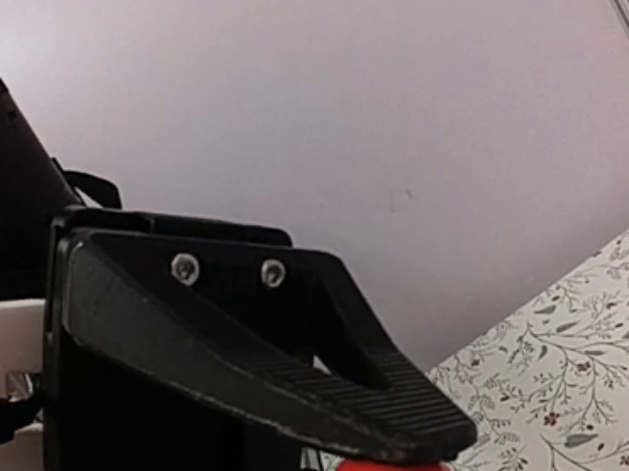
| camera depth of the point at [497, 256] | 79.3 centimetres. |
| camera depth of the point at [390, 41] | 73.1 centimetres. |
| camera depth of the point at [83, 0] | 68.1 centimetres. |
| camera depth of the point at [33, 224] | 17.7 centimetres. |
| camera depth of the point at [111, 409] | 12.2 centimetres. |
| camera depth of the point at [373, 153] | 75.3 centimetres. |
